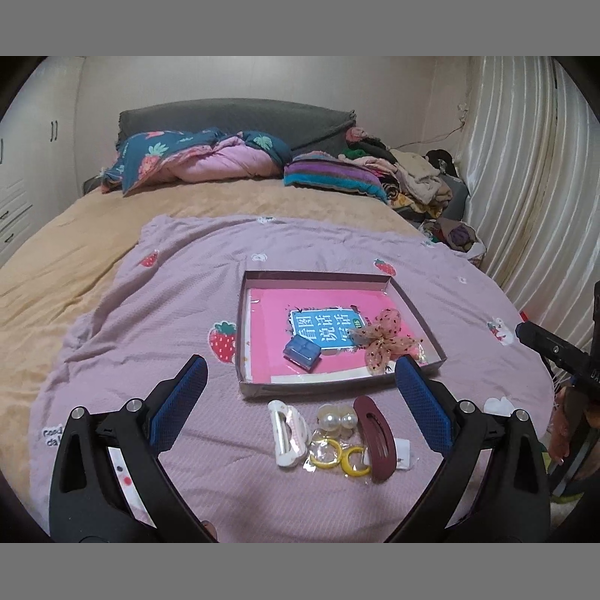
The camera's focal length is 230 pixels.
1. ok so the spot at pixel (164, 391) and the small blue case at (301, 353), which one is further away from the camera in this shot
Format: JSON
{"value": "small blue case at (301, 353)"}
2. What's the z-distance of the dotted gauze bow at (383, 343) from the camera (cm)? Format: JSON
{"value_cm": 33.2}
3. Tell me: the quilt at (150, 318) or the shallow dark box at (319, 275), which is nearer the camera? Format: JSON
{"value": "quilt"}
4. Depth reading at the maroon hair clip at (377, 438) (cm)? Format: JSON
{"value_cm": 20.4}
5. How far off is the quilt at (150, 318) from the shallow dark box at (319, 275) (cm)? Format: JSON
{"value_cm": 31.2}
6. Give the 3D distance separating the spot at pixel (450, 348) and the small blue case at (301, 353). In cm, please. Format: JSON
{"value_cm": 29.3}
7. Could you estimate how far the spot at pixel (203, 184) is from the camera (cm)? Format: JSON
{"value_cm": 102.6}
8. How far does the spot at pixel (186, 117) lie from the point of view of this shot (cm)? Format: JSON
{"value_cm": 132.4}
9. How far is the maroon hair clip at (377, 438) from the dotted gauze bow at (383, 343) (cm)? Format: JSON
{"value_cm": 15.8}
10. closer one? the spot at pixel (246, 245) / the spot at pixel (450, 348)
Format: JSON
{"value": "spot at pixel (450, 348)"}
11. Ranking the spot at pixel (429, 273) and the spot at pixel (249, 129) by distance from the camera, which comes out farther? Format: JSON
{"value": "spot at pixel (249, 129)"}
